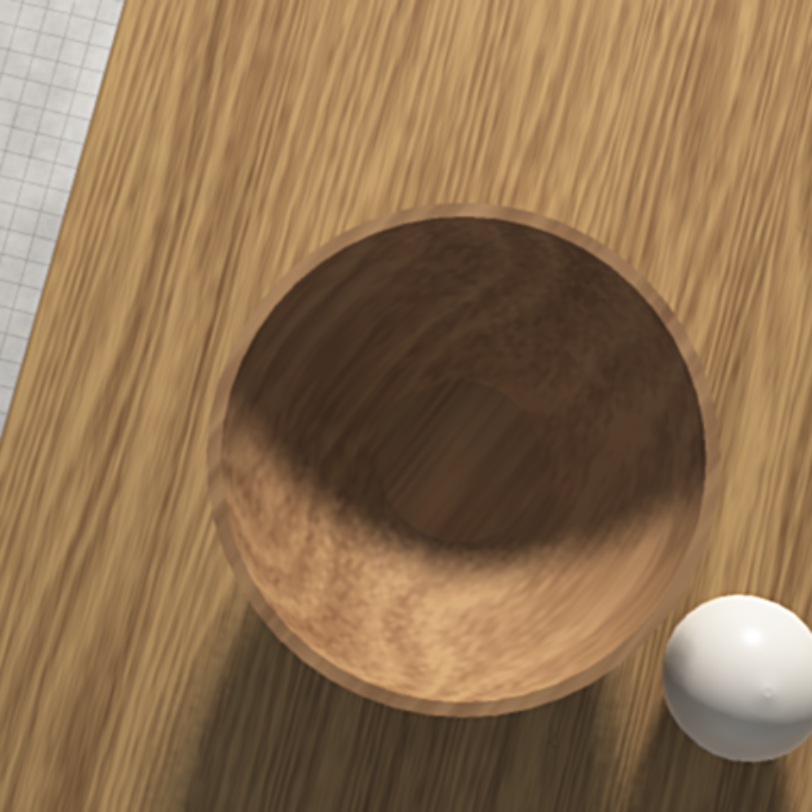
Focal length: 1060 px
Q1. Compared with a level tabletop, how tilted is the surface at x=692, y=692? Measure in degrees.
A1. around 53°

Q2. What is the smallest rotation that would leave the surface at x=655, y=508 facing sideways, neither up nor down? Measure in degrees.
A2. around 33°

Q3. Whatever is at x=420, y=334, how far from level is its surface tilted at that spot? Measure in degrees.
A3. around 45°

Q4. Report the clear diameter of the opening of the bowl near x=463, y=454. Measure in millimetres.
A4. around 110 mm

